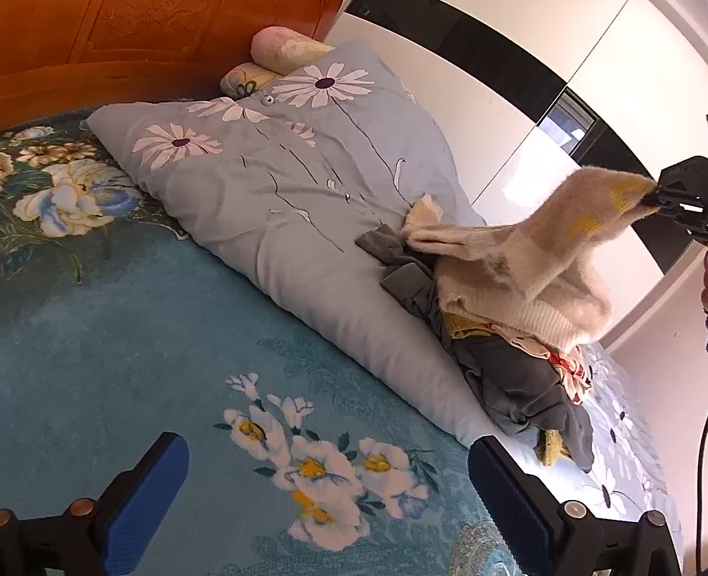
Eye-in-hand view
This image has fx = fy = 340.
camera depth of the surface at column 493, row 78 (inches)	122
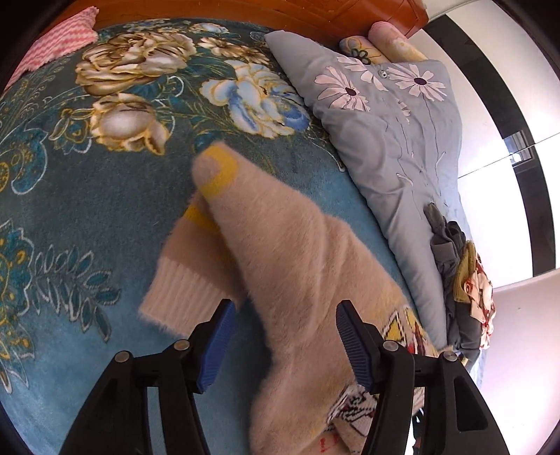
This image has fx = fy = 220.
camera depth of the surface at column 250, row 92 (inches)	11
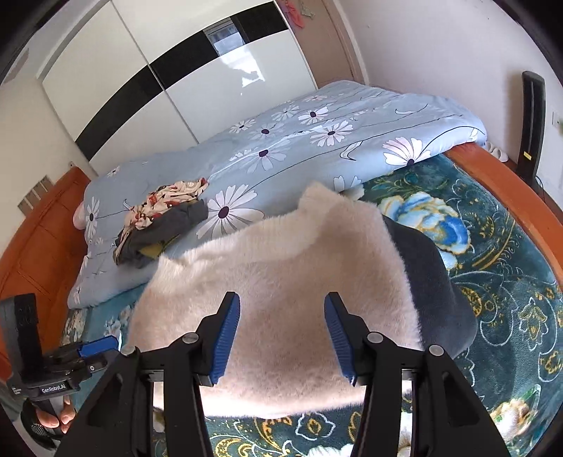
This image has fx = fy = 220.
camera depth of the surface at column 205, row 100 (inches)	51
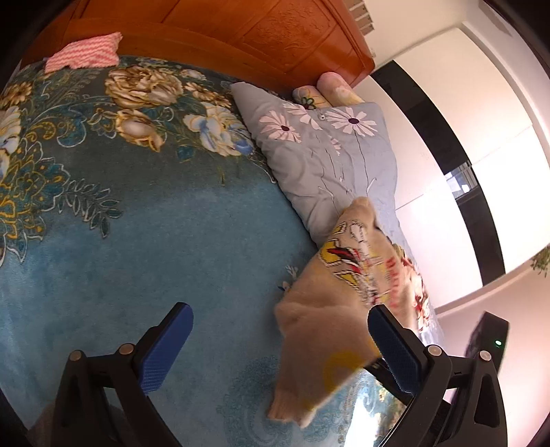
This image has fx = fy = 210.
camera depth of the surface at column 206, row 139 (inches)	16
